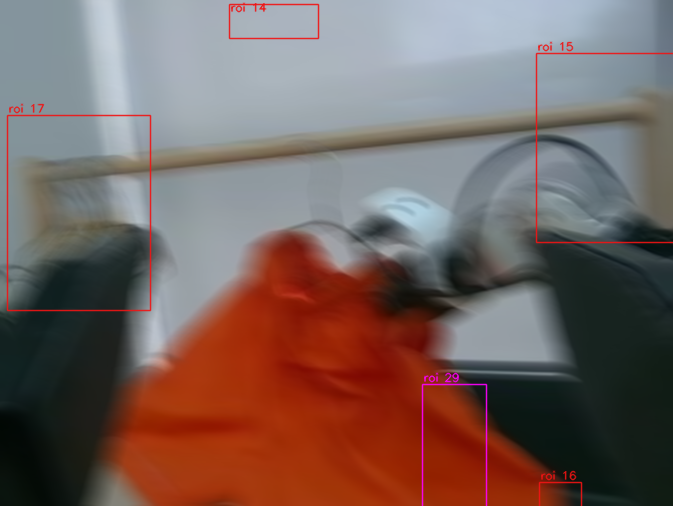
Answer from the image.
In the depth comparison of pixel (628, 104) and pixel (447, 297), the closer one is pixel (447, 297).
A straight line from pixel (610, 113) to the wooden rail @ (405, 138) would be 22.5 centimeters long.
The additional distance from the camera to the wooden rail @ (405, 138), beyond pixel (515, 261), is 27.3 centimeters.
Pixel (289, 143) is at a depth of 72.0 centimeters.
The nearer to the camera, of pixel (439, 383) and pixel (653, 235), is pixel (653, 235).
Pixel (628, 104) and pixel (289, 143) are 38.4 centimeters apart.
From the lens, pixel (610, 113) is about 64.2 centimeters away.
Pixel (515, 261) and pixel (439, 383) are 13.2 centimeters apart.
